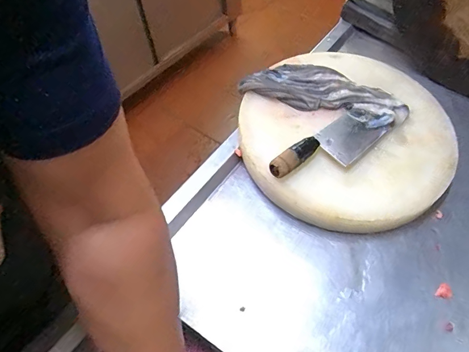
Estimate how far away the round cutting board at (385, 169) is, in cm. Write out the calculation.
Opposite edges: (238, 142), (457, 142)
Physical span ≈ 40.3 cm
Apparent span = 457 - 238 = 219 px
Focal length ≈ 360 px
Depth = focal length * physical span / apparent span = 360 * 40.3 / 219 = 66.2 cm
